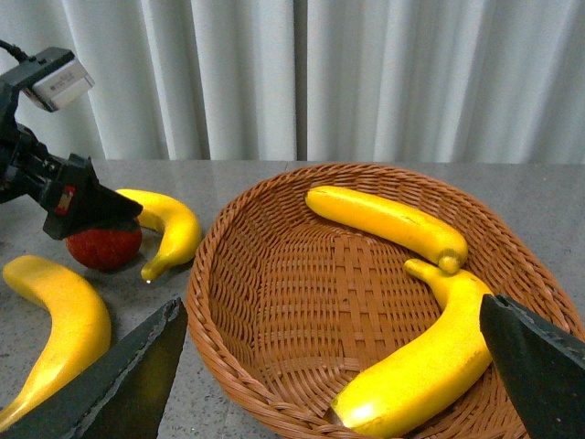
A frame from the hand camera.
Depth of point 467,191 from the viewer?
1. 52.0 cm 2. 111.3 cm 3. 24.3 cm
1. 52.0 cm
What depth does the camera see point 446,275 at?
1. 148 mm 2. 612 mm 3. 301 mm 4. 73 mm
3. 301 mm
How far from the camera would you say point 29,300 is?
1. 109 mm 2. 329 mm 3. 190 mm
2. 329 mm
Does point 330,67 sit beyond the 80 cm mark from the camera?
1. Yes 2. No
2. No
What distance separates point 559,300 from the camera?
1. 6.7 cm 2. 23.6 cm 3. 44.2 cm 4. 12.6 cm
2. 23.6 cm
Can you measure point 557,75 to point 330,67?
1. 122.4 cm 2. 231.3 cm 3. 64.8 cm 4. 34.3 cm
4. 34.3 cm
